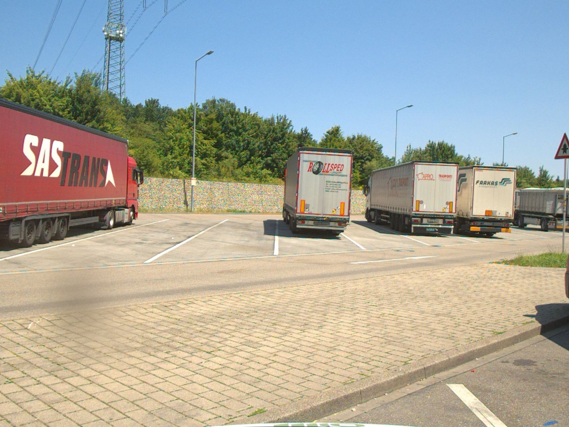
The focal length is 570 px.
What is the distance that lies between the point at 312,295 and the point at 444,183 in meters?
24.6

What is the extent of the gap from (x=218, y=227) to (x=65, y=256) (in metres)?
14.8

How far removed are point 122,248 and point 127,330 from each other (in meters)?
12.9

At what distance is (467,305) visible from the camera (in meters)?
8.70

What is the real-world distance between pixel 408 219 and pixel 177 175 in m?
24.0

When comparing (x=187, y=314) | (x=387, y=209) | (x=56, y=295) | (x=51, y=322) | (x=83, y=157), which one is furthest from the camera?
(x=387, y=209)

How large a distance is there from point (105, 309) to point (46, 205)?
12.4 meters

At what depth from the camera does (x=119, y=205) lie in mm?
26923

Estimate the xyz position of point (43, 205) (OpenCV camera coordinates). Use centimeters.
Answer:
(-775, -25, 1849)

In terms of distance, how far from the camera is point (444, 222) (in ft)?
106

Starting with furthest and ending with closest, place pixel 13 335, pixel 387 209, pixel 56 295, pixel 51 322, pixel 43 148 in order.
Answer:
pixel 387 209 > pixel 43 148 > pixel 56 295 > pixel 51 322 > pixel 13 335

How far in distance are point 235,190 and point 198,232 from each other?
25.9 m

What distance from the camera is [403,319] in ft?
24.7

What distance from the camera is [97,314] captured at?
7001 millimetres

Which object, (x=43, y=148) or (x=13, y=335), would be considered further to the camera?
(x=43, y=148)

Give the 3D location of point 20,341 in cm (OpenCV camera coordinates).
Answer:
(-265, 123, 581)

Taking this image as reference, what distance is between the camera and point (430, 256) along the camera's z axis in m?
19.1

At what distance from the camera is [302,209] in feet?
87.6

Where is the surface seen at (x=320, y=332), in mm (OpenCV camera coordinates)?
(425, 1313, 6670)

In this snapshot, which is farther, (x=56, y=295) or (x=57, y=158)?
(x=57, y=158)

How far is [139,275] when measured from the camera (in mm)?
12386

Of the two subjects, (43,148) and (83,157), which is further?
(83,157)

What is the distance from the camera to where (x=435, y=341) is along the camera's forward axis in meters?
6.36
